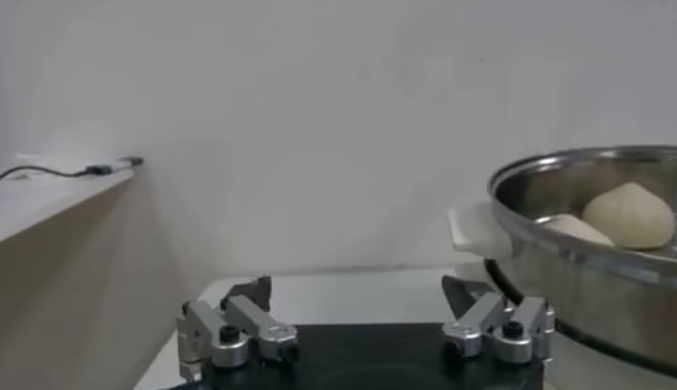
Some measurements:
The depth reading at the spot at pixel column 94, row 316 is 78.9 centimeters.
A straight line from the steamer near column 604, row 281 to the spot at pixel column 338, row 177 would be 45.2 centimeters long.
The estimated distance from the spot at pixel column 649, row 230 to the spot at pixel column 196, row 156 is 59.8 centimeters.
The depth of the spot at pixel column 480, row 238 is 34.1 centimeters.
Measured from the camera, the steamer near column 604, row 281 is 25.8 centimeters away.
